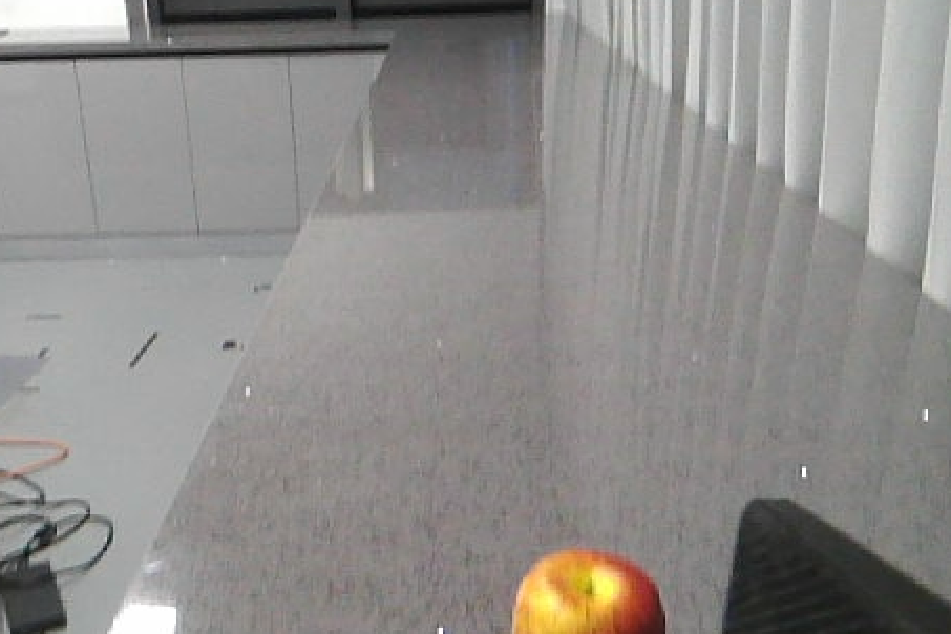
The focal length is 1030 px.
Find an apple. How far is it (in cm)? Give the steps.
Pixel: (588, 624)
Edge pixels: (513, 632), (664, 632)
Span in the image = 664 − 513 = 151 px
Real span ≈ 6.9 cm
Distance = focal length × real span ÷ span in the image = 1030 × 6.9 ÷ 151 = 47.1 cm
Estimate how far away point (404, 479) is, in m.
0.721
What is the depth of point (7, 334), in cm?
338.5
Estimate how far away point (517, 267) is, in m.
1.152
